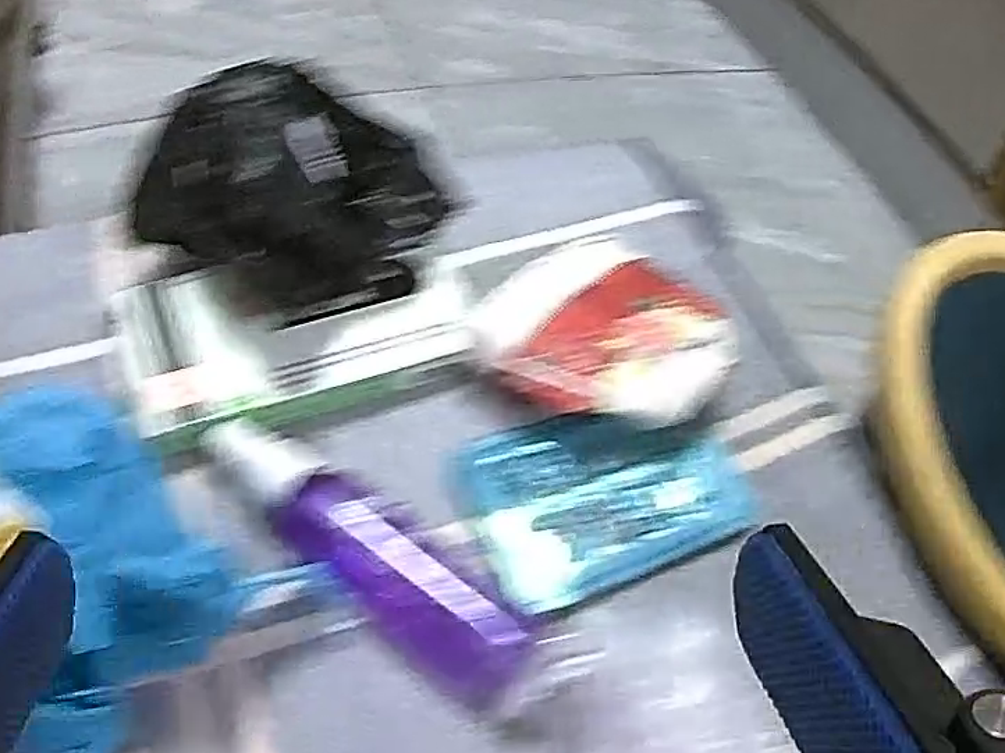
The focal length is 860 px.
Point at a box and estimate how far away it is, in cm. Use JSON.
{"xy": [294, 358], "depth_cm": 30.6}
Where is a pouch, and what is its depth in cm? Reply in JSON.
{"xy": [600, 338], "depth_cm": 30.1}
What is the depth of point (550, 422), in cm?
30.9
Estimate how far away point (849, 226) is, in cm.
77.8
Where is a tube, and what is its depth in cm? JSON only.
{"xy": [393, 578], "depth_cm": 24.7}
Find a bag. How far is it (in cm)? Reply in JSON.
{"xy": [287, 178], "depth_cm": 28.5}
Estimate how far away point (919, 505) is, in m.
0.271
